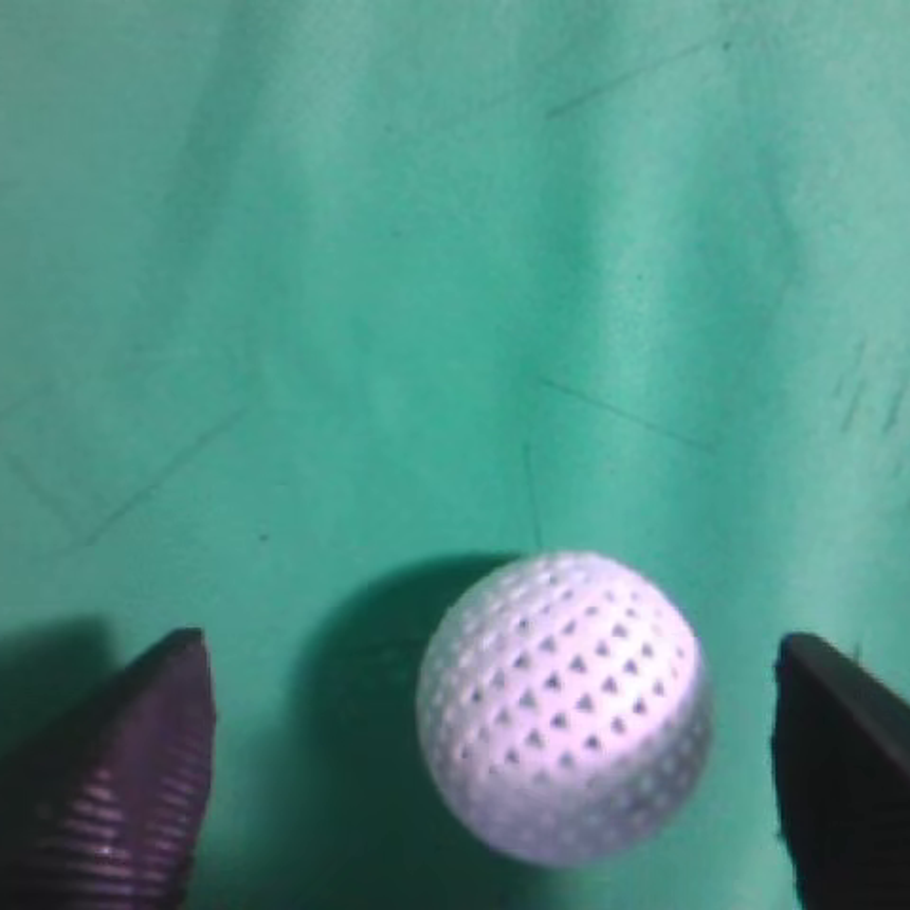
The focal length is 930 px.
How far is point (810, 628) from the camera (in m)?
0.153
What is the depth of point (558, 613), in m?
0.121
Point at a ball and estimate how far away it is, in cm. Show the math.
Pixel: (565, 706)
Opposite edges: (527, 560), (601, 858)
Span in the image = sqrt((601 - 527)^2 + (858 - 560)^2) = 307 px
Real span ≈ 3.8 cm
Distance from the camera = focal length * real span / span in the image = 930 * 3.8 / 307 = 11.5 cm
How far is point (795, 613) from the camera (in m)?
0.153
